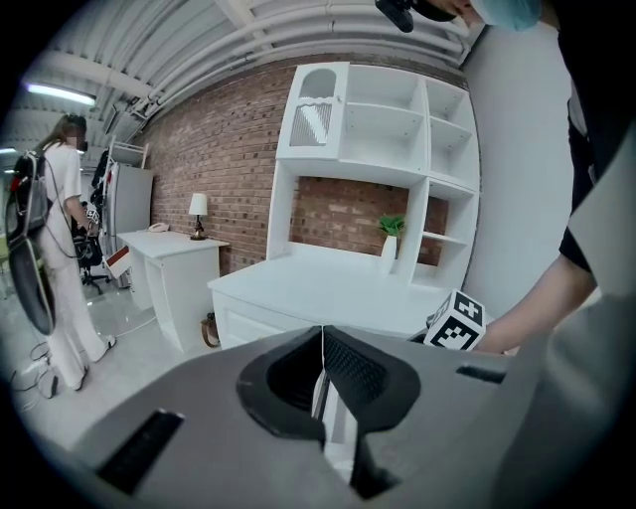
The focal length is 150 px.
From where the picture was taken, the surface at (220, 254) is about 47.4 in away.
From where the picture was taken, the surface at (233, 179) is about 42.0 in away.
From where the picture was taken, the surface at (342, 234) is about 38.2 in away.
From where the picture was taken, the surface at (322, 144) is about 23.5 in away.
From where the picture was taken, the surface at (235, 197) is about 42.8 in away.
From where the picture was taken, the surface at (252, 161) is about 39.8 in away.
